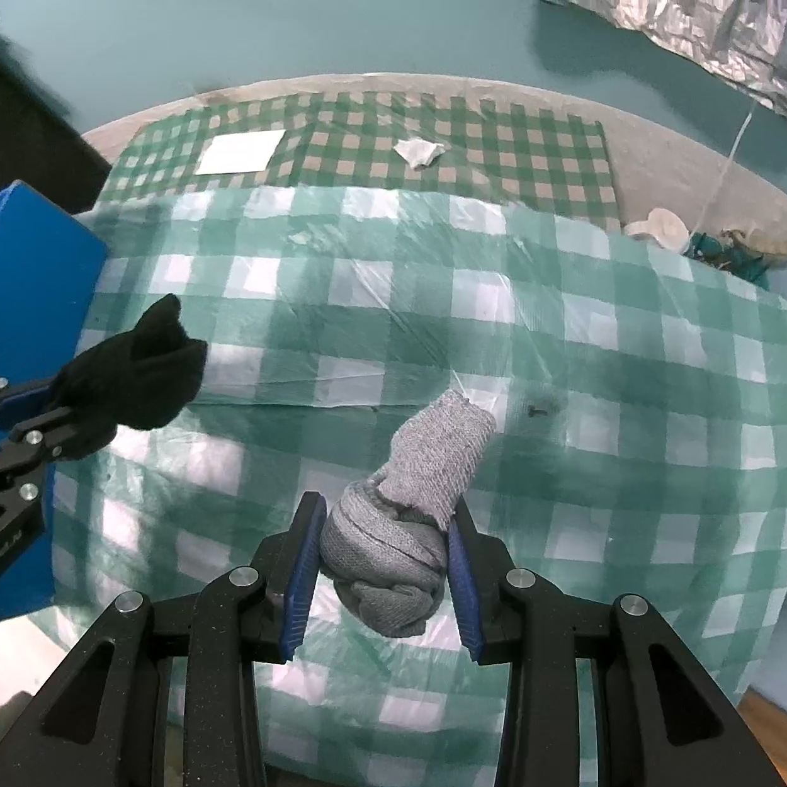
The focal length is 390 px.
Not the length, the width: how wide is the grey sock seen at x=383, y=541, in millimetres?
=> 30 mm
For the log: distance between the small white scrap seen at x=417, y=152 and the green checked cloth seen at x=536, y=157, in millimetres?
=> 220 mm
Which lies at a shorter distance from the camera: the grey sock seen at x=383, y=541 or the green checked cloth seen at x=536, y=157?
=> The grey sock
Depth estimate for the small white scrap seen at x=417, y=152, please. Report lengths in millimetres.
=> 578 mm
